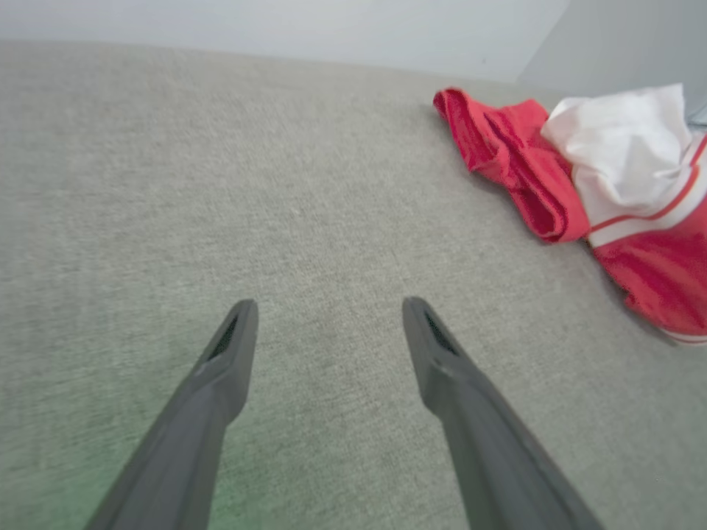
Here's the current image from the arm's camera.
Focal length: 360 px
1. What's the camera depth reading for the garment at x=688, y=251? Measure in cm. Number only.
20.3
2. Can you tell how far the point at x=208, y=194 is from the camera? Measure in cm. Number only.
17.2
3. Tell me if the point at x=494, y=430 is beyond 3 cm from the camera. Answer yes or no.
yes
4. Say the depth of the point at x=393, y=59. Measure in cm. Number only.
50.7
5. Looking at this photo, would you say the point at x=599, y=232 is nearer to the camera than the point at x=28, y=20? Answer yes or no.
yes
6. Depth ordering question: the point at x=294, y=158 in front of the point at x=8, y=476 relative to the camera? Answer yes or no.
no
